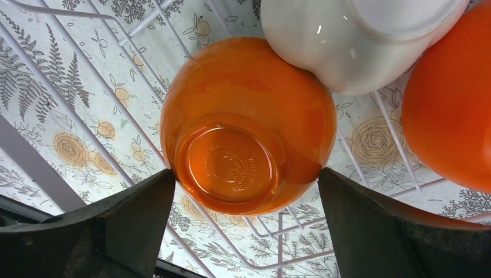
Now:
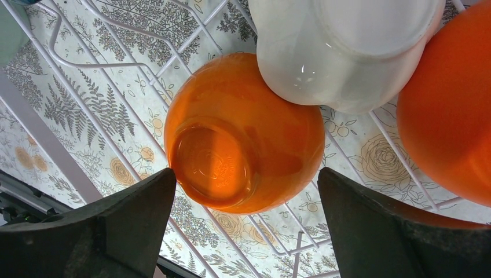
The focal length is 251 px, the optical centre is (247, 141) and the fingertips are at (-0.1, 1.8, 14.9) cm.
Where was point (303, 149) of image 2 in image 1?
[320, 144]
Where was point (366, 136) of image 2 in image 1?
[359, 119]
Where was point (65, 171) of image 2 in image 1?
[14, 156]
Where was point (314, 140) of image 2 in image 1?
[329, 132]
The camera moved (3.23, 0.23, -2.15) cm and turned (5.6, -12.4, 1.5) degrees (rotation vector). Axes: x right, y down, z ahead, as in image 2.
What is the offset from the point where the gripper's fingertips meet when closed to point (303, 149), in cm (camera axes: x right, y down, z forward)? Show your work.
Match in image 1: (320, 144)
Lens distortion: small
Without the rotation = (320, 144) rotated by (-5.6, 12.4, -1.5) degrees = (385, 167)
Parallax in x = 385 - 303 = 82 px
Pixels from centre = 385 - 247 = 138 px
Depth = (focal length * move right - pixels from centre * move ahead) / parallax = (251 * 3.23 - 138 * (-2.15)) / 82 = (810.73 - (-296.7)) / 82 = 1107.43 / 82 = 13.5 cm
Right of the camera = (x - centre x) * depth / focal length = (303 - 247) * 13.5 / 251 = 3.0 cm
Down from the camera = (y - centre y) * depth / focal length = (149 - 141) * 13.5 / 251 = 0.4 cm
From the fingertips = (right, down, depth) - fingertips = (3.0, 0.4, 13.5) - (-0.1, 1.8, 14.9) = (3.1, -1.4, -1.4) cm
Would closing now pinch that exact spot? no
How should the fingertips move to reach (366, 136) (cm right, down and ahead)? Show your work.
Match in image 1: (359, 119)
Lens distortion: small
Without the rotation = (359, 119) rotated by (-5.6, 12.4, -1.5) degrees = (431, 138)
Parallax in x = 431 - 366 = 65 px
Pixels from centre = 431 - 247 = 184 px
Depth = (focal length * move right - pixels from centre * move ahead) / parallax = (251 * 3.23 - 184 * (-2.15)) / 65 = (810.73 - (-395.6)) / 65 = 1206.33 / 65 = 18.6 cm
Right of the camera = (x - centre x) * depth / focal length = (366 - 247) * 18.6 / 251 = 8.8 cm
Down from the camera = (y - centre y) * depth / focal length = (136 - 141) * 18.6 / 251 = -0.4 cm
From the fingertips = (right, down, depth) - fingertips = (8.8, -0.4, 18.6) - (-0.1, 1.8, 14.9) = (8.9, -2.2, 3.7) cm
Would closing now pinch that exact spot? no
